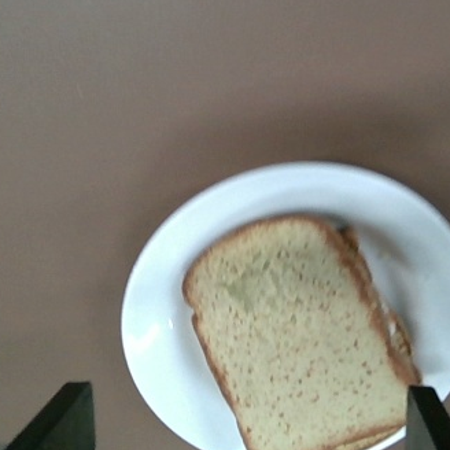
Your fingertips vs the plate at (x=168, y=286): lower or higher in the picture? The fingertips are lower in the picture.
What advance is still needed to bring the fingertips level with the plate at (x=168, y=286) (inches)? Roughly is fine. It's 6 in.
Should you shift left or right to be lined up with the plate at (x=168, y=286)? Left, no doubt.
